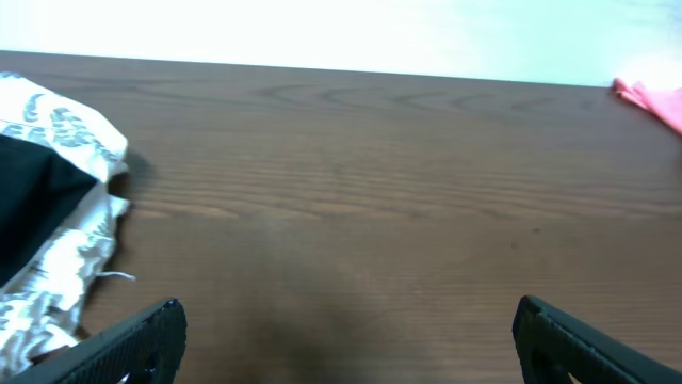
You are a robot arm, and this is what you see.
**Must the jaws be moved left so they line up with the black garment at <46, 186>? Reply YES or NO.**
YES

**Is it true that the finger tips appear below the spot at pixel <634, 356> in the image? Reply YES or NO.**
NO

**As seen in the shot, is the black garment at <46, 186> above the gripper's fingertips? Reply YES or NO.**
YES

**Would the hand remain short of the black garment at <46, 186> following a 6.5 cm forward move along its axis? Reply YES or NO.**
YES

